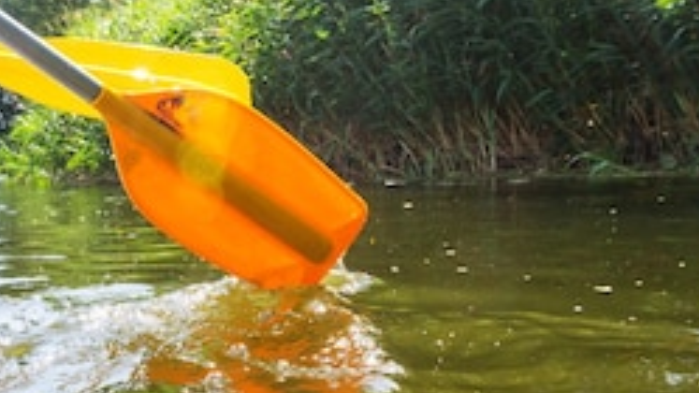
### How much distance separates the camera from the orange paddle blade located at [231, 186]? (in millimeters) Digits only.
1416

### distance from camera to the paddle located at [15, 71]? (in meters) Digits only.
1.521

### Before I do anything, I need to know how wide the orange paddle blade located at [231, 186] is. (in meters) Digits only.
0.204

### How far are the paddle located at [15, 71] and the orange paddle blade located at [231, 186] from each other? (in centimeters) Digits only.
37.1

